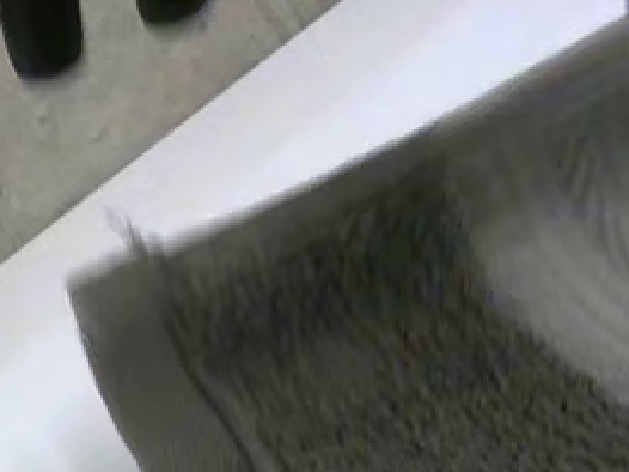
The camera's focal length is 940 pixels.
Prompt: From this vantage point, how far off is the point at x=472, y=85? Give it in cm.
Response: 34.1 cm

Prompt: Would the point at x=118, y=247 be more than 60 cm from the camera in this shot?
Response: no

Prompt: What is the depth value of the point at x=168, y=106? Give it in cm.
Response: 55.8 cm

